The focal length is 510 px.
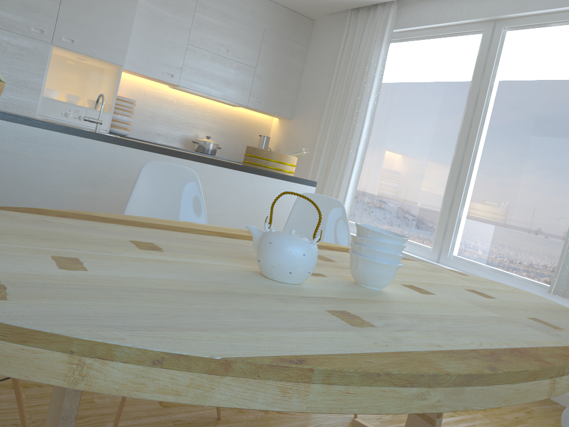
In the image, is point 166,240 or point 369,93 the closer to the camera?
point 166,240

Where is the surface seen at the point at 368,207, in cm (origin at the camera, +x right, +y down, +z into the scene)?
(78, -6, 468)

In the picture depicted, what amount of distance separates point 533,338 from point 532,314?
0.37m

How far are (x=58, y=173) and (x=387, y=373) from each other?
2.29m

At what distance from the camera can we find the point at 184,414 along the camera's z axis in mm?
1956

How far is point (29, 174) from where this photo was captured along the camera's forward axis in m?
2.52

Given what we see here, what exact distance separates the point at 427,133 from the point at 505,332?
3221mm

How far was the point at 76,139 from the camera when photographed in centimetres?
261

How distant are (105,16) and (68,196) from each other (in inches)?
89.0

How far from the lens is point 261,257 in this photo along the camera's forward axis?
120 cm

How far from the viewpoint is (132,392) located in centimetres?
66

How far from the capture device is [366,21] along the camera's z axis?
485cm

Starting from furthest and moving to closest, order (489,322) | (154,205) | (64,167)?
(64,167)
(154,205)
(489,322)

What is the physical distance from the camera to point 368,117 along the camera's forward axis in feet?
15.2

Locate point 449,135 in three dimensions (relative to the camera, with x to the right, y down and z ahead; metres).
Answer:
(1.33, -0.63, 4.04)

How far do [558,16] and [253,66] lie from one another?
2932mm

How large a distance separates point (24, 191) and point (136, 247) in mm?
1630

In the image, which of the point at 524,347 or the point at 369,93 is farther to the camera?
the point at 369,93

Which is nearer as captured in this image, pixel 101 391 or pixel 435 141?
pixel 101 391

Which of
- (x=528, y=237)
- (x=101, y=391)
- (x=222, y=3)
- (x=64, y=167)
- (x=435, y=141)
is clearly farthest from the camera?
(x=222, y=3)

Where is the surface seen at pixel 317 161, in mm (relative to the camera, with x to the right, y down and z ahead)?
(331, -532, 5118)

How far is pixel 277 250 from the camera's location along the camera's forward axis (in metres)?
1.17

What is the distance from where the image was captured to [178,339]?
27.8 inches
